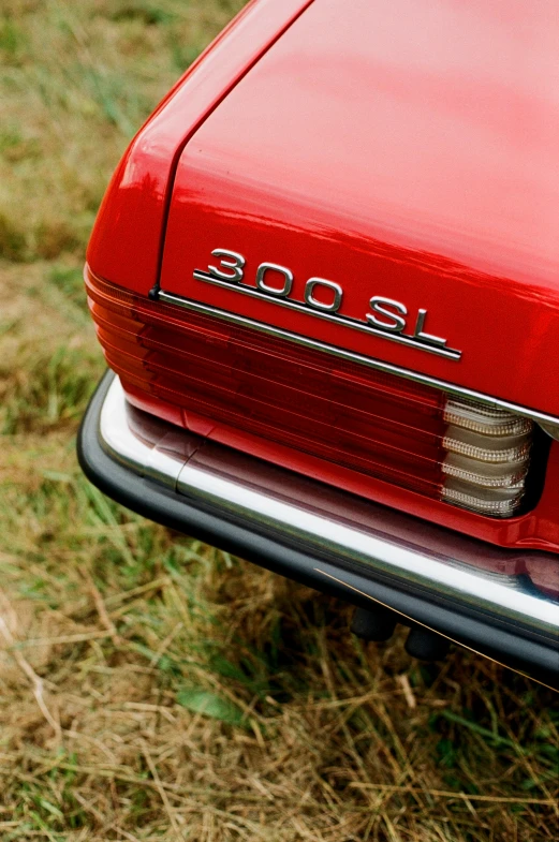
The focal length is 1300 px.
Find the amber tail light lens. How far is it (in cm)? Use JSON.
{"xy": [314, 403], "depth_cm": 110.0}
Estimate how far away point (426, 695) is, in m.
1.42
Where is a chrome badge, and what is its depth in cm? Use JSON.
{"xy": [281, 287], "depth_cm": 104.4}
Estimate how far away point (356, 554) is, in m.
1.11
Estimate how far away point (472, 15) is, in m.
1.12
